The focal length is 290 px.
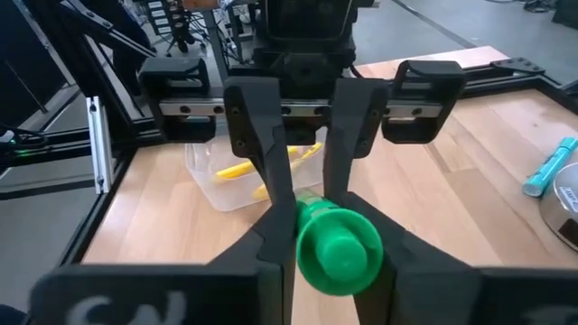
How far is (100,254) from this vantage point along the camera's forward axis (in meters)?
0.40

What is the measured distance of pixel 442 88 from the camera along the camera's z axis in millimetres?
173

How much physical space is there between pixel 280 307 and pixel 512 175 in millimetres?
478

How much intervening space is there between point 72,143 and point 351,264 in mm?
714

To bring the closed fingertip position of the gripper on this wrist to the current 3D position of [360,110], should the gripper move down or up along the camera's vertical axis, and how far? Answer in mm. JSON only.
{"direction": "up", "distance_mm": 47}

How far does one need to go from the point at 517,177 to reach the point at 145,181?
1.900 feet

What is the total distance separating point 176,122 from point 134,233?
296 mm

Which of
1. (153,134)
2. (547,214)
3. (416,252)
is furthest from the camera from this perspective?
(153,134)

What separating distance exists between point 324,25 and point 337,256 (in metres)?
0.14

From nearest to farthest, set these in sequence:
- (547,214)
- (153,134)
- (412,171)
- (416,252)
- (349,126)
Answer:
(416,252), (349,126), (547,214), (412,171), (153,134)

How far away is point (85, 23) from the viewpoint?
1.388ft

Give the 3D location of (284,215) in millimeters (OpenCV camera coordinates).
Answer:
(-1, 15, 85)

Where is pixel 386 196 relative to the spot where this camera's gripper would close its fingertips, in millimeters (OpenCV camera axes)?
(127, 28, 300)

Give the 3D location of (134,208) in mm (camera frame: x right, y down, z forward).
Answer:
(-241, 72, 459)

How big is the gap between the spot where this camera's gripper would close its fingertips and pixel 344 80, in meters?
0.08

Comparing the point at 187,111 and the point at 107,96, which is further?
the point at 107,96

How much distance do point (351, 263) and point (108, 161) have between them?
1.735 ft

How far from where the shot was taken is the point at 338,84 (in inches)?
6.19

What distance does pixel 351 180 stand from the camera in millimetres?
447

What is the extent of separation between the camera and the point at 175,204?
455 millimetres

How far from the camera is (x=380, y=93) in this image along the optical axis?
15.9 cm

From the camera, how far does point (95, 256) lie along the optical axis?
39.8 centimetres

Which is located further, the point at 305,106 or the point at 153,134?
the point at 153,134

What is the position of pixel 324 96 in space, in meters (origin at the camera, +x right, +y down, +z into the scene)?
(0.023, -0.042, 0.186)

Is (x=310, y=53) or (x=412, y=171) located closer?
(x=310, y=53)

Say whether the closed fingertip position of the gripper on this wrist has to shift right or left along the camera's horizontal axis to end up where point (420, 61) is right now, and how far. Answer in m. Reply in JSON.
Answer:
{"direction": "right", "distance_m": 0.068}

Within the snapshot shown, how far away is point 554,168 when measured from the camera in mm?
390
